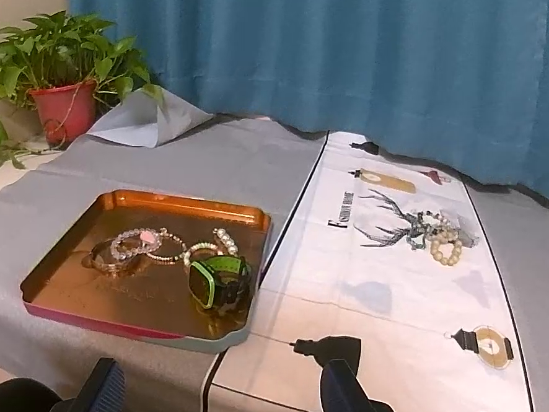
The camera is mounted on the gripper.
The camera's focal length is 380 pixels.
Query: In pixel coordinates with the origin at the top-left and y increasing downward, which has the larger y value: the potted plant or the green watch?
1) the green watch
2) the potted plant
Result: 1
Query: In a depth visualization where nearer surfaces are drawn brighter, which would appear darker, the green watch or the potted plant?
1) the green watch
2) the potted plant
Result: 2
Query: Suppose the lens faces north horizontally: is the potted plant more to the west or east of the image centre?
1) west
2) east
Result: 1
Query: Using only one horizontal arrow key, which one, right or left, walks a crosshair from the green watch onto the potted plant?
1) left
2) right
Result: 1
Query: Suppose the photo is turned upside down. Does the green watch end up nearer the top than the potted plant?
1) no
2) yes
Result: 2
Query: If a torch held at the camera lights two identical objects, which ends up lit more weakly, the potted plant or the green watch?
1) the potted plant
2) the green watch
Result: 1
